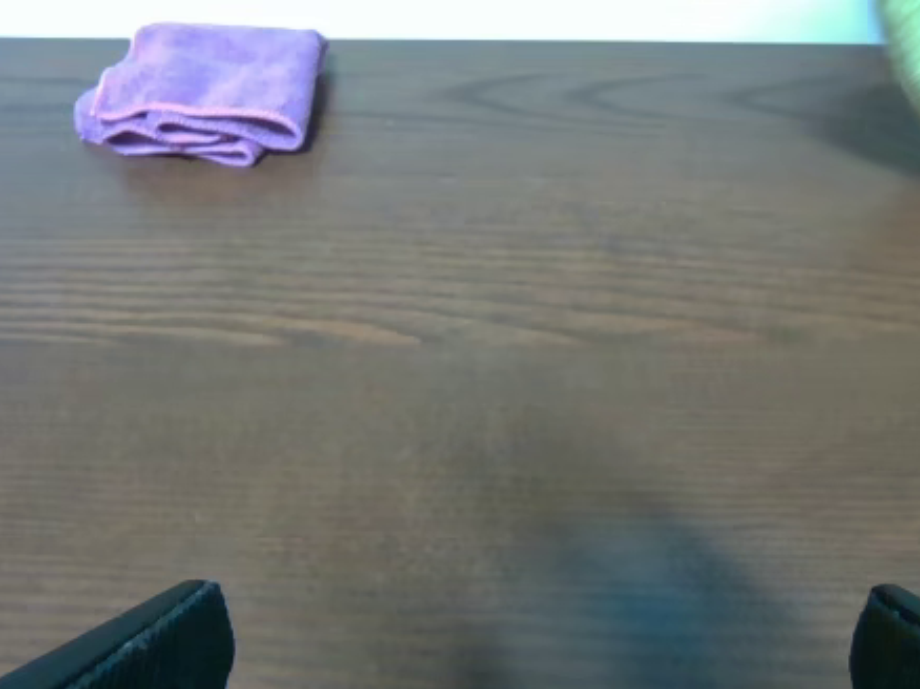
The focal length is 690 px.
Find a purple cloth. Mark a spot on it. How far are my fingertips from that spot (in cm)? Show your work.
Where the fingertips would meet: pixel (531, 621), depth ~ 9.5 cm
Purple cloth: pixel (202, 95), depth ~ 40.3 cm
Forward = object depth - fingertip depth = 40.3 - 9.5 = 30.8 cm
Right of the fingertips ~ -19.9 cm
Down from the fingertips ~ -20.3 cm
Distance = sqrt(forward**2 + right**2 + down**2) = sqrt(30.8**2 + (-19.9)**2 + (-20.3)**2) = 41.9 cm
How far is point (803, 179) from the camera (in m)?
0.412
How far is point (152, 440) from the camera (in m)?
0.272
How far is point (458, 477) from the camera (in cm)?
26.2
